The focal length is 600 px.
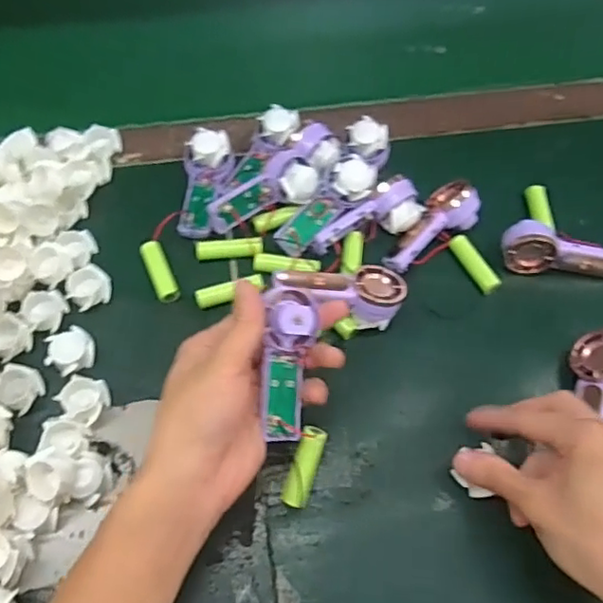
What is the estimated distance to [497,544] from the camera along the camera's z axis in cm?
38.5

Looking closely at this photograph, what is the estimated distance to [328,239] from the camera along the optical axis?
459 millimetres

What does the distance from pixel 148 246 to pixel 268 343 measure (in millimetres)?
154

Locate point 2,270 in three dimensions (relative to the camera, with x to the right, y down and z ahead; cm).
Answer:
(-21.0, -2.2, 42.3)

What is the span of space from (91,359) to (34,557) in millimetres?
129

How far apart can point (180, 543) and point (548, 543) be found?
0.20 m

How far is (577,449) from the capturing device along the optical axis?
0.34 m

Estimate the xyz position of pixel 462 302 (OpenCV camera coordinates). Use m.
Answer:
(0.121, 0.001, 0.456)

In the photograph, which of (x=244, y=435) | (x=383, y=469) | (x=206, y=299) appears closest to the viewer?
(x=244, y=435)

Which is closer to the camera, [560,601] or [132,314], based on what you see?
[560,601]

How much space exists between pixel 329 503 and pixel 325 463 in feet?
0.09

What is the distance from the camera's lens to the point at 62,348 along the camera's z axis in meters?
0.42

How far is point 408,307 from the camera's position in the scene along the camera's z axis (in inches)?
17.58

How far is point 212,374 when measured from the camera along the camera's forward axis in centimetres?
33.6

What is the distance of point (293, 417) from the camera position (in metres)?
0.38

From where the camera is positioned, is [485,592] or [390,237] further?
[390,237]

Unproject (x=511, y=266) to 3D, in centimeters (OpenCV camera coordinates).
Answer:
(16.4, -2.7, 47.0)

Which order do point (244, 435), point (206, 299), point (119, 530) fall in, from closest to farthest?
point (119, 530) < point (244, 435) < point (206, 299)

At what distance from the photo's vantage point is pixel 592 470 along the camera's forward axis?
0.33 m

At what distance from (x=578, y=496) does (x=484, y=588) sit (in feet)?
0.30

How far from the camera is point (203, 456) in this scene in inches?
12.67

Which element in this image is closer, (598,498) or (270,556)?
(598,498)

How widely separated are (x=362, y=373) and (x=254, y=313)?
119mm
